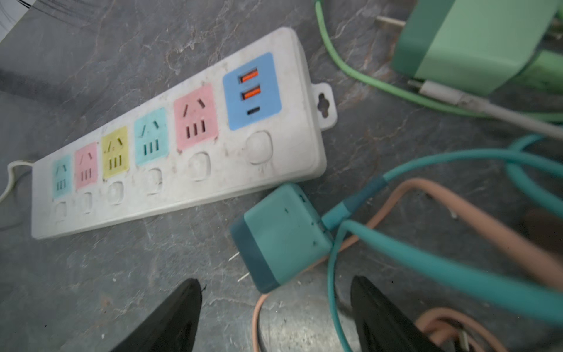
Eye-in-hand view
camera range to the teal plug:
0.103 m
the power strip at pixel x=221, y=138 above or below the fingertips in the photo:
Above
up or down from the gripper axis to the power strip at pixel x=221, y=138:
Up
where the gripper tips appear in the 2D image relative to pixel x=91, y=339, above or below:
Above
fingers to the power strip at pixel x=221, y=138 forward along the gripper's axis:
0.052 m
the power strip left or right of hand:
Left
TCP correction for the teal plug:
Right by 0.002 m, then up by 0.016 m
